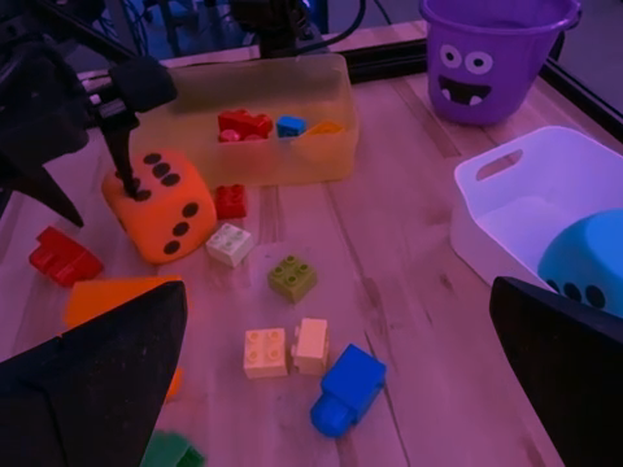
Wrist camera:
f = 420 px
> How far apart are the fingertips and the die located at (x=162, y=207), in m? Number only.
0.301
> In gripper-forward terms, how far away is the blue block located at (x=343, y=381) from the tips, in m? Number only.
0.140
